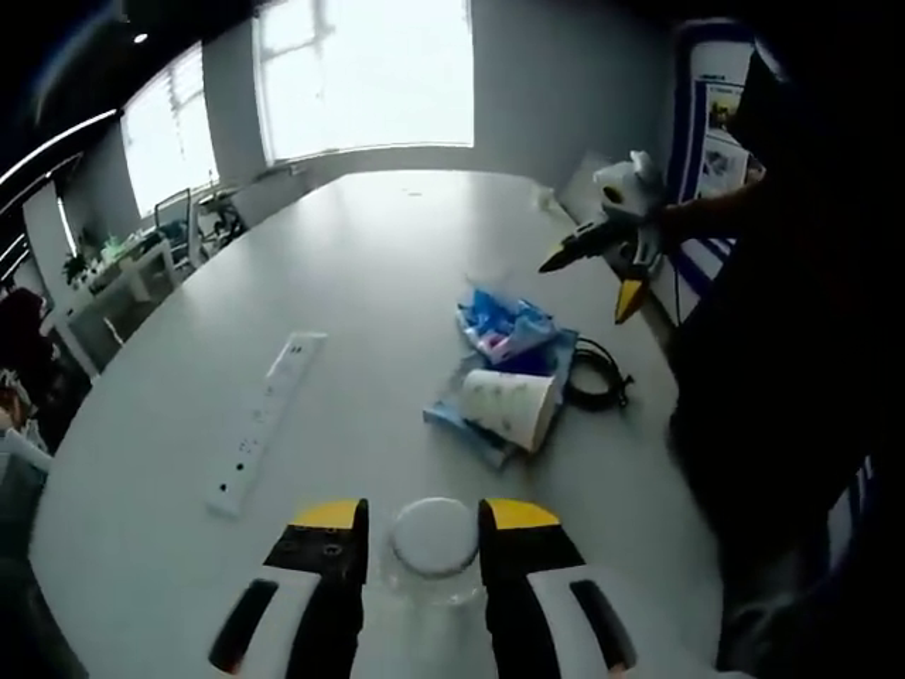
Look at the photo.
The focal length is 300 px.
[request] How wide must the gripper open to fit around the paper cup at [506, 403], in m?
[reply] 0.061
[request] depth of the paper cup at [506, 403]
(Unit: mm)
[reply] 270
